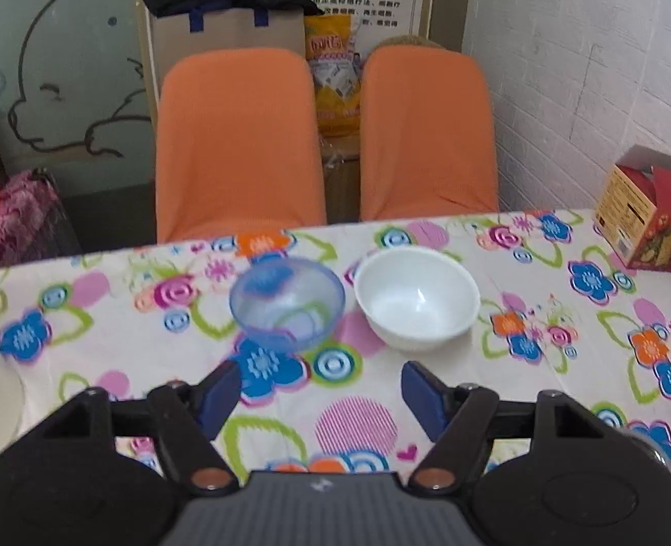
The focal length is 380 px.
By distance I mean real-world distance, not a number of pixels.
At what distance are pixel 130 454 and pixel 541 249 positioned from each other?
0.523m

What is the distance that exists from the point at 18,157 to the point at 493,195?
171.3cm

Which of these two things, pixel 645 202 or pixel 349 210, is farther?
pixel 349 210

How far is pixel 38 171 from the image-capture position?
42.24 inches

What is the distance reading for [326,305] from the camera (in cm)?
34.4

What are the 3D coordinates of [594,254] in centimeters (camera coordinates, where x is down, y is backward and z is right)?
(-2.7, -46.3, 37.9)

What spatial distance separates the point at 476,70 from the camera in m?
0.825

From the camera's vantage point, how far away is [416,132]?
84.9 cm

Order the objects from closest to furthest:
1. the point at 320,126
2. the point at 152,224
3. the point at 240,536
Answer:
the point at 240,536
the point at 320,126
the point at 152,224

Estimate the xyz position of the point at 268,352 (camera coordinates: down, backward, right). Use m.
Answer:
(0.072, -0.333, -0.060)

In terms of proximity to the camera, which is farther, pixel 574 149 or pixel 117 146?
pixel 117 146

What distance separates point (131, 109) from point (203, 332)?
1.174 metres

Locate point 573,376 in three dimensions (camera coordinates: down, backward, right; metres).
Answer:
(0.103, -0.318, 0.239)

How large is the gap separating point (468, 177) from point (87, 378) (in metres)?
0.925

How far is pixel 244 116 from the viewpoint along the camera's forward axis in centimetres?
73.6

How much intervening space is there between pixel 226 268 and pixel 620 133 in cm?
82.1

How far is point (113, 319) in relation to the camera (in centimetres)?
34.6

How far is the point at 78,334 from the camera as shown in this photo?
326 millimetres

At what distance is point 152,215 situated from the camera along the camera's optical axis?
1422 millimetres

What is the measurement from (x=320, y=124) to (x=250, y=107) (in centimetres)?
42.7

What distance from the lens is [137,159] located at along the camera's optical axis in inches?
49.48

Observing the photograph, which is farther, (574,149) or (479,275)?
(574,149)

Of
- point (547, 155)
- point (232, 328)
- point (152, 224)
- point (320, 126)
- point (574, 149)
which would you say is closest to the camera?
point (232, 328)
